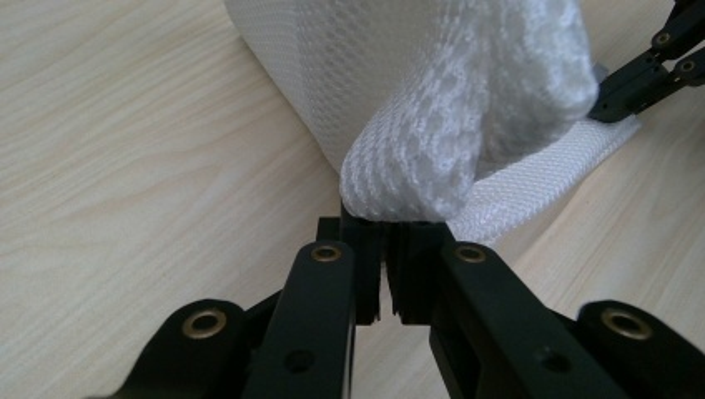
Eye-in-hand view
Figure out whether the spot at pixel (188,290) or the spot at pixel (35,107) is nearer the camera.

spot at pixel (188,290)

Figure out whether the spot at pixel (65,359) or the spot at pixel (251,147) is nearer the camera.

spot at pixel (65,359)

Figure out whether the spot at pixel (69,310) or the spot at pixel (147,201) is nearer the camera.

spot at pixel (69,310)

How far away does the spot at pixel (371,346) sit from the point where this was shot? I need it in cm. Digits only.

15.3

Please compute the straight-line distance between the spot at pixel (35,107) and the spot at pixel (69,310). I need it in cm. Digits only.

10.9

